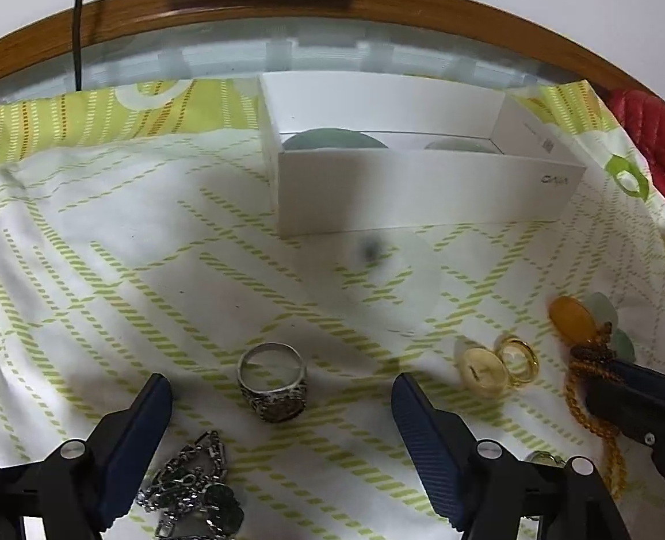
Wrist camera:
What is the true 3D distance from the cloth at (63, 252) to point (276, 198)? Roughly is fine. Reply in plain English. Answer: The distance is about 0.11m.
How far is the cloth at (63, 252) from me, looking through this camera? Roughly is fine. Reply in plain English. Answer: Depth: 0.14m.
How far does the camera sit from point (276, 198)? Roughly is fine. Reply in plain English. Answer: About 0.15m from the camera.
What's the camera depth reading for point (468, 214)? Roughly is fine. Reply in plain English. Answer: Roughly 0.18m from the viewpoint.
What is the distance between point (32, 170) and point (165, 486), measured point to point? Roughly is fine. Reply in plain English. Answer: Looks like 0.22m.
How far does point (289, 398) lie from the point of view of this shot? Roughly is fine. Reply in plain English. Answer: Point (289, 398) sits about 0.11m away.
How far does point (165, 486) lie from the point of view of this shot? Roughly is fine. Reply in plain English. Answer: It's about 0.09m away.
